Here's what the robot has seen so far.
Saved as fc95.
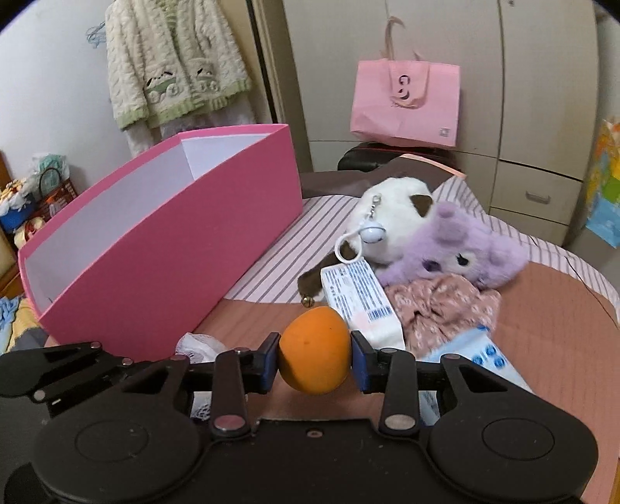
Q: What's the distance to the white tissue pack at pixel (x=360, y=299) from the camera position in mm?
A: About 200 mm from the camera.
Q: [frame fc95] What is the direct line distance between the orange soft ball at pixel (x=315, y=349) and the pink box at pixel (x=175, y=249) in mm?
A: About 134 mm, straight-line.
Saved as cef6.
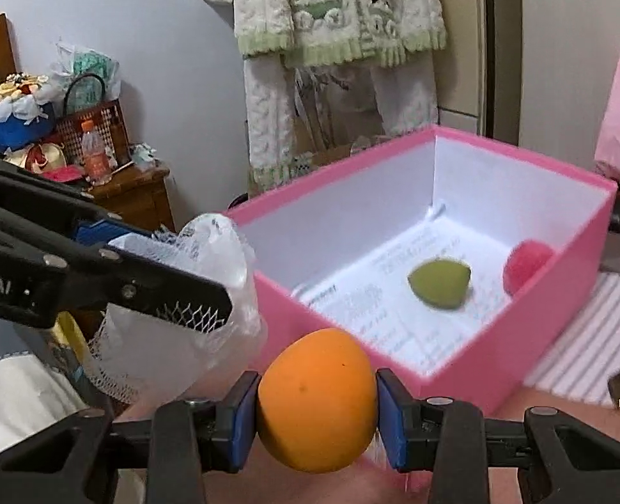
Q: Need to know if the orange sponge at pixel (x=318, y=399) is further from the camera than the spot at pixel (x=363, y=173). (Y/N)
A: N
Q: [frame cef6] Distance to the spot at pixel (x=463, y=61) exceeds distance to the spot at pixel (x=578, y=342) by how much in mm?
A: 866 mm behind.
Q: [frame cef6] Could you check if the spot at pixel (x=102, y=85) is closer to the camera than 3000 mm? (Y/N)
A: Y
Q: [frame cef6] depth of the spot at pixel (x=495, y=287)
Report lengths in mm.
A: Roughly 407 mm from the viewpoint.
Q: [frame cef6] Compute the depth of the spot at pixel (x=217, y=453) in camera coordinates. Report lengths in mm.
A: Depth: 96 mm.
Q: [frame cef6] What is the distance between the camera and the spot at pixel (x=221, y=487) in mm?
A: The spot at pixel (x=221, y=487) sits about 267 mm away.
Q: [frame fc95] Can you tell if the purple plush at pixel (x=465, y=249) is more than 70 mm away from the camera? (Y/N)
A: Y
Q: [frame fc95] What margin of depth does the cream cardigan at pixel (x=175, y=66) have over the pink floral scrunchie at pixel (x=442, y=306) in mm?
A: It's 549 mm deeper.
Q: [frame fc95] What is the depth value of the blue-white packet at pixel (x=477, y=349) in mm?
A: Estimated at 154 mm.
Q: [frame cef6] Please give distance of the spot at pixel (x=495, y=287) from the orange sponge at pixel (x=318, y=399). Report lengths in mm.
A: Close to 333 mm.
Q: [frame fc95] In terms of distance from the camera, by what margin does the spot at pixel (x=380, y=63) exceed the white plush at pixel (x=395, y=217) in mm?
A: 451 mm, approximately.
